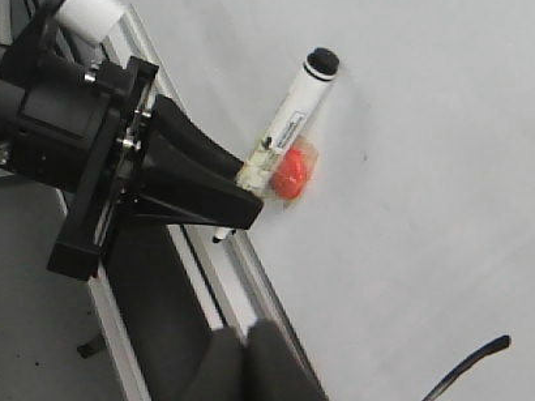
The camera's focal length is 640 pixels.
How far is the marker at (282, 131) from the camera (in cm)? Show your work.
Physical size ≈ 8.1 cm
Endpoints: (248, 190), (330, 52)
Apparent size = √((330 − 248)² + (190 − 52)²) = 161 px
Distance from the camera = focal length × physical size / apparent size = 640 × 8.1 / 161 = 32.2 cm
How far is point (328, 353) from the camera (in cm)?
33.7
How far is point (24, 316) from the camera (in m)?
1.21
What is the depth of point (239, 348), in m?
0.10
